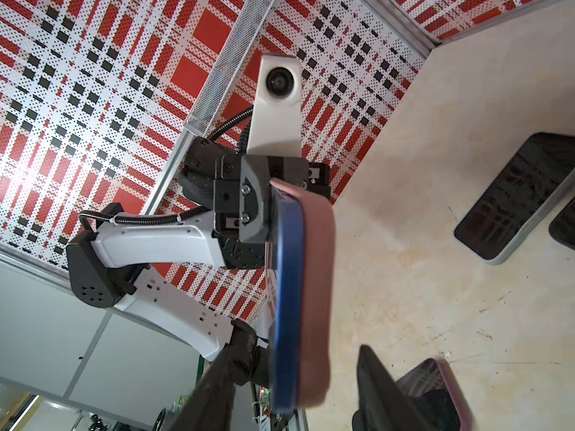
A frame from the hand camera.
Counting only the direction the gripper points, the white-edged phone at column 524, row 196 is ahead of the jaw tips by 20.9 cm.
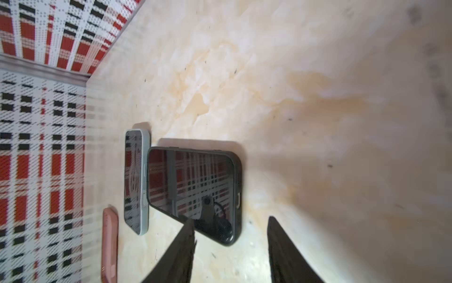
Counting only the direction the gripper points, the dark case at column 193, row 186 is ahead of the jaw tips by 6.0 cm.
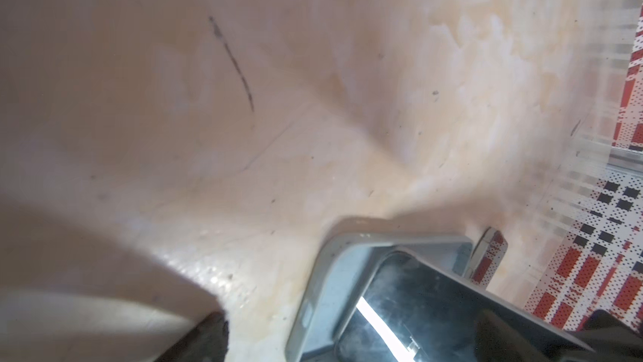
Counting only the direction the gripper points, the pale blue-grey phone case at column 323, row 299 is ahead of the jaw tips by 2.2 cm.
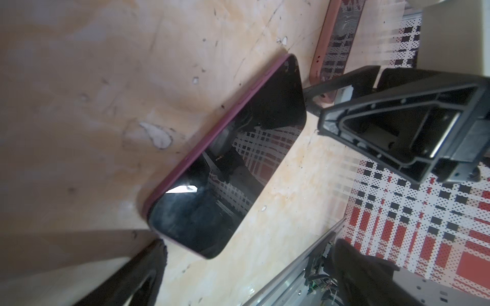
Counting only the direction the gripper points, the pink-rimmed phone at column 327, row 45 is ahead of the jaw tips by 13.6 cm.
